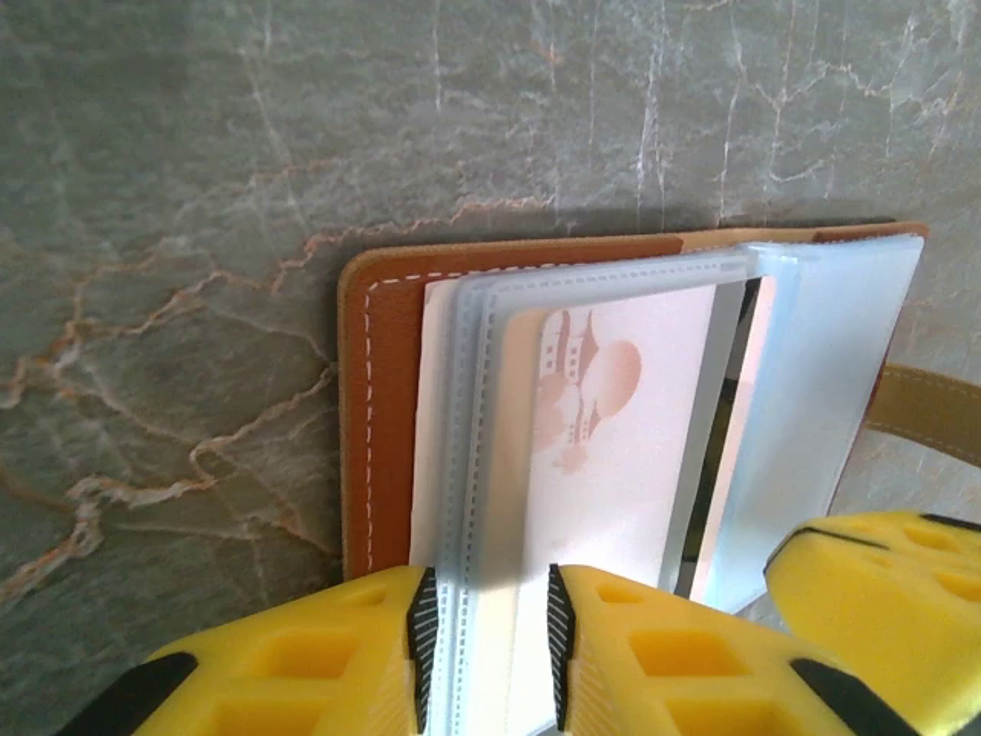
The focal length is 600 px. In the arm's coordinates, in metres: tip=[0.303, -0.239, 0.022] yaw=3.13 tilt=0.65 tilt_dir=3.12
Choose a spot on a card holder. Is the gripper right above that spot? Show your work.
Card holder: pixel (376, 414)
Where the gripper would land: (487, 589)
Offset right in the image ≈ -0.013 m
Offset up in the image ≈ 0.034 m
Image right, in the arm's axes = (cos(yaw), sin(yaw)) = (cos(3.13), sin(3.13)) = (-1.000, 0.012)
Image up, in the arm's axes = (-sin(yaw), cos(yaw)) = (-0.012, -1.000)
Move = offset right * image right + offset up * image up = -0.013 * (-1.000, 0.012) + 0.034 * (-0.012, -1.000) = (0.013, -0.034) m
New position = tip + move = (0.303, -0.239) + (0.013, -0.034) = (0.316, -0.273) m
Distance to move = sqrt(0.013^2 + (-0.034)^2) = 0.036 m
Lined up (within 0.02 m)? 0.036 >= 0.02, so no
